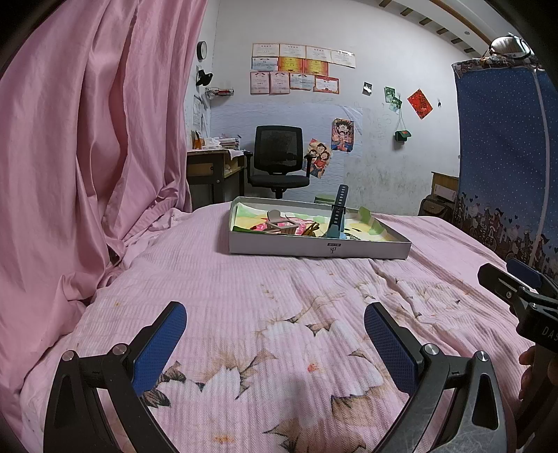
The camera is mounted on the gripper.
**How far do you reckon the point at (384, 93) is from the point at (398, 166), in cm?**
90.4

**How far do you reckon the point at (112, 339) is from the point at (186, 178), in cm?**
105.7

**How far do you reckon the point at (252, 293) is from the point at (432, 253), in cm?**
41.3

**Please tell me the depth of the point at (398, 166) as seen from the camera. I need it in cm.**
213.5

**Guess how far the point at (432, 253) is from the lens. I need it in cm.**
38.8

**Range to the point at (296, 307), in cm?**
20.3

